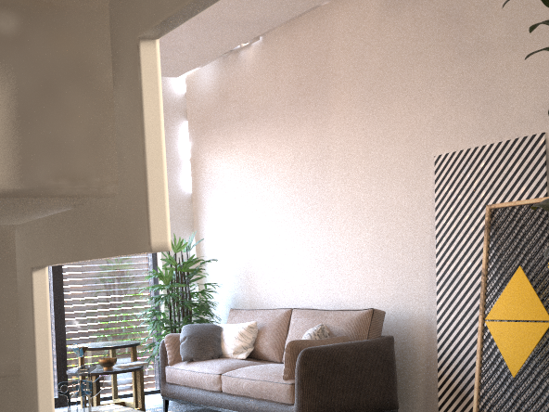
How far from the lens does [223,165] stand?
28.6ft

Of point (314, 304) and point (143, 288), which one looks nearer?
point (314, 304)

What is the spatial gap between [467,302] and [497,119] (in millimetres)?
1278

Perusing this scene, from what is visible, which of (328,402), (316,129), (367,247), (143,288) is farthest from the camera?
(143,288)

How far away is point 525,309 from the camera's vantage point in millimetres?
5327

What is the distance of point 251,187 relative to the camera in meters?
8.28

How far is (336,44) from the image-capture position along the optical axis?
23.5ft

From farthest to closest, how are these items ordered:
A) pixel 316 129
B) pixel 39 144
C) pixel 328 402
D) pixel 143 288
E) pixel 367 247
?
pixel 143 288
pixel 316 129
pixel 367 247
pixel 328 402
pixel 39 144

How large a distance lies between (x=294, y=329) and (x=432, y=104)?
2.16 meters

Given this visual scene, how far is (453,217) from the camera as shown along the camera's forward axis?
6.02 m

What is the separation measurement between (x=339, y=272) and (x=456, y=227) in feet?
4.71

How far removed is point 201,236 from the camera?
29.9 feet

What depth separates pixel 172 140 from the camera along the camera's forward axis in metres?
9.21

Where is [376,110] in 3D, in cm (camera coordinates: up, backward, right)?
(77, -676, 82)

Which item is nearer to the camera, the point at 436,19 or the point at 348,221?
the point at 436,19

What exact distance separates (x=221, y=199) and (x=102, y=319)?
181cm

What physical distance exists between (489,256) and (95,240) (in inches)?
208

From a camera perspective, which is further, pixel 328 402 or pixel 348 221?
pixel 348 221

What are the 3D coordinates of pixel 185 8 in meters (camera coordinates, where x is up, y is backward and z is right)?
(0.14, -0.59, -0.06)

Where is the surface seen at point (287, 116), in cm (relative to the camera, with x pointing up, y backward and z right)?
(84, -777, 11)

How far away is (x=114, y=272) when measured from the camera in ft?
29.0

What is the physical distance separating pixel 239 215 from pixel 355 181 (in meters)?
1.84

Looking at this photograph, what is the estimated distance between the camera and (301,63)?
298 inches
